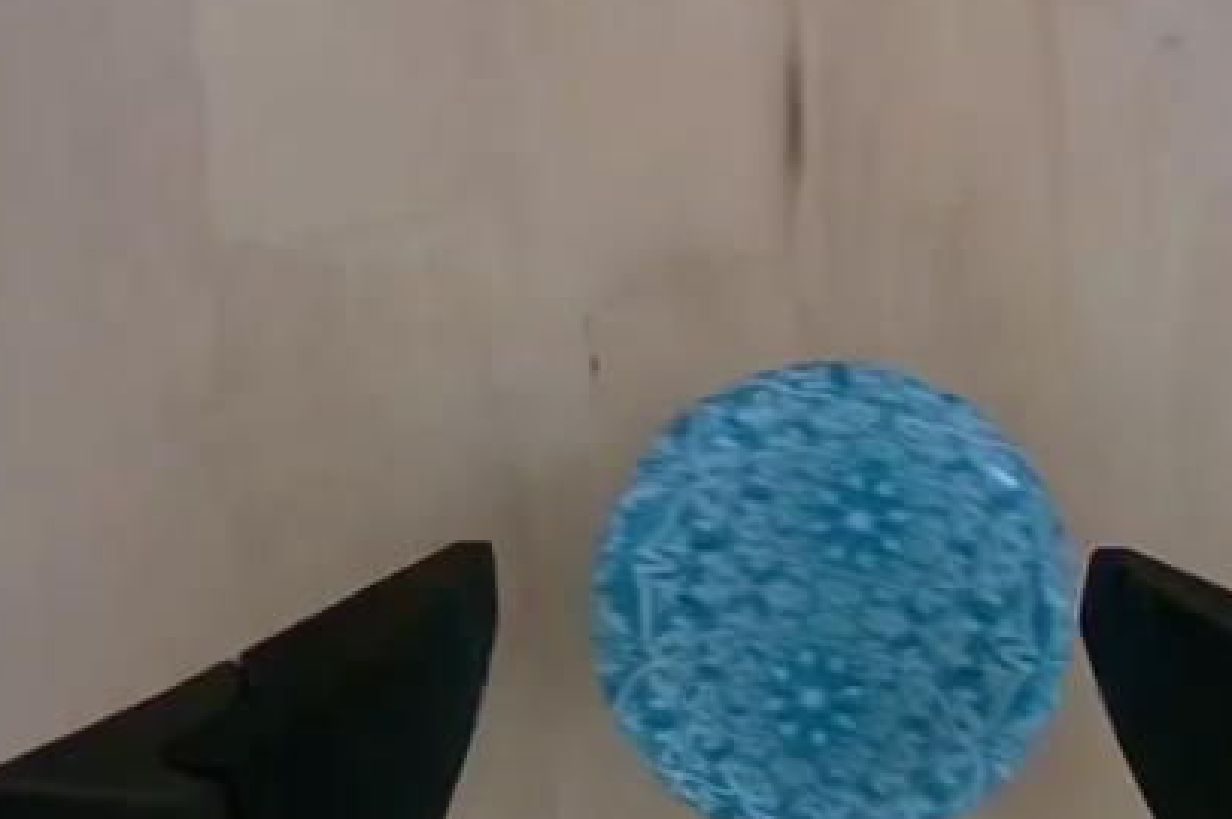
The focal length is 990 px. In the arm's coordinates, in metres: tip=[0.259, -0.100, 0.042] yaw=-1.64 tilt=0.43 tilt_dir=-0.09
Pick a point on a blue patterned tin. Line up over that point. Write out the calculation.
Blue patterned tin: at (829, 599)
Spot straight below the gripper: (771, 574)
Error right in the image ≈ 0.007 m
Error up in the image ≈ -0.004 m
Image right, in the arm's axes = (cos(yaw), sin(yaw)) = (cos(-1.64), sin(-1.64)) = (-0.069, -0.998)
Image up, in the arm's axes = (-sin(yaw), cos(yaw)) = (0.998, -0.069)
Move = error right × image right + error up × image up = 0.007 × (-0.069, -0.998) + (-0.004) × (0.998, -0.069) = (-0.004, -0.007) m
Target = tip + move = (0.259, -0.100) + (-0.004, -0.007) = (0.255, -0.107) m
Distance to move = √((-0.004)² + (-0.007)²) = 0.008 m
Lined up before moving (within 0.02 m)? 0.008 < 0.02, so yes
